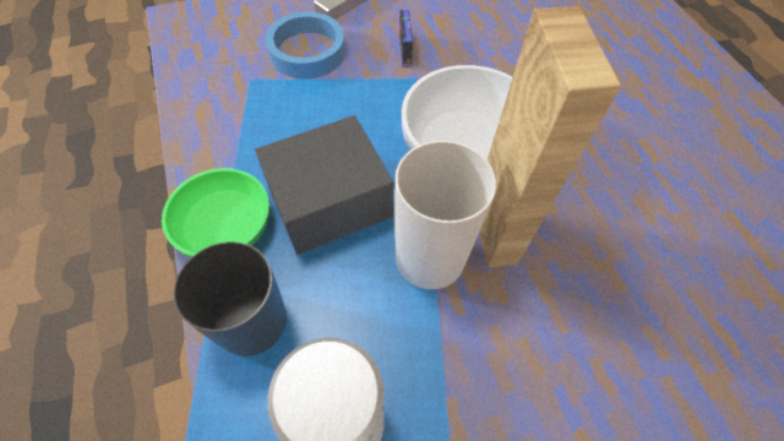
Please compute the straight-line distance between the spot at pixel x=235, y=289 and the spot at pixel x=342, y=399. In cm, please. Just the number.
19.3
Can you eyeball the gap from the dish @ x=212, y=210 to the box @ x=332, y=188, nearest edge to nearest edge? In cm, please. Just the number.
0.4
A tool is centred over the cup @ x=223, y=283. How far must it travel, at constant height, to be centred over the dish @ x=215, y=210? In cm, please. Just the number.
10.5
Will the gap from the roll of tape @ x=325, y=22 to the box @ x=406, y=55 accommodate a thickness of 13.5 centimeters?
No
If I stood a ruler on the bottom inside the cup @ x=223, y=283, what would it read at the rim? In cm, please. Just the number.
8.1
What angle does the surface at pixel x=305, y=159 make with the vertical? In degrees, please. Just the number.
90
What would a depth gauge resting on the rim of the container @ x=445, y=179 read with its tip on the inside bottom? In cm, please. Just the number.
12.2
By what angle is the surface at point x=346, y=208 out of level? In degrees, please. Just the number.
90
